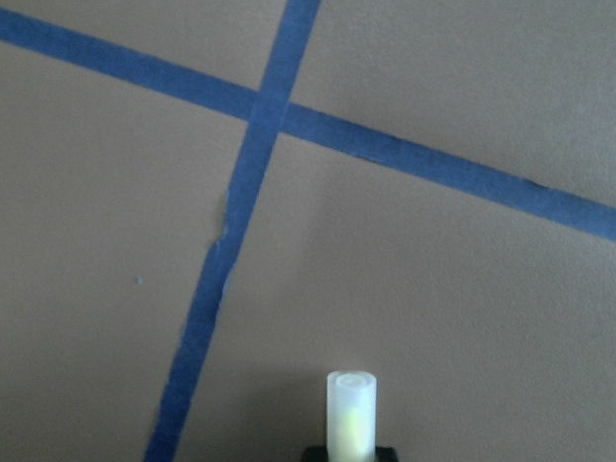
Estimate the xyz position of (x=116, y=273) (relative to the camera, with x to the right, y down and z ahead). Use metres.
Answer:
(-0.064, 0.014, 0.153)

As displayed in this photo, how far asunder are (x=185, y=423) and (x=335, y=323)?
6.2 cm

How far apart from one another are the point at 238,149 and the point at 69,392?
0.335 feet

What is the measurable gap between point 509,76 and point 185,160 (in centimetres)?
10.9

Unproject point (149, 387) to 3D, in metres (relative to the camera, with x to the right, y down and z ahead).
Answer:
(-0.055, 0.054, 0.157)

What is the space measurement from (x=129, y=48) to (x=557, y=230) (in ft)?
0.500

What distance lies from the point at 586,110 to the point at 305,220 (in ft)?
0.322

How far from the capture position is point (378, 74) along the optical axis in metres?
0.147

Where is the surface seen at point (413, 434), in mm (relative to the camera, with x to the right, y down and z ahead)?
(36, 70, 157)

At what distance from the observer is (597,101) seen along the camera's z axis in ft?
0.481

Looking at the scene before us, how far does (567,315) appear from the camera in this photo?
0.501ft

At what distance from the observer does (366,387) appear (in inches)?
5.47

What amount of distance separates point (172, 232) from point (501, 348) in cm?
11.7

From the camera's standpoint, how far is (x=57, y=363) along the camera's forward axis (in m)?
0.156

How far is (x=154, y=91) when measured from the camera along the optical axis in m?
0.148

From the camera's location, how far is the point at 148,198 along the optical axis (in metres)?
0.151

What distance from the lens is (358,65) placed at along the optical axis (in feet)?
0.481

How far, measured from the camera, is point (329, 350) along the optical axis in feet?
0.508
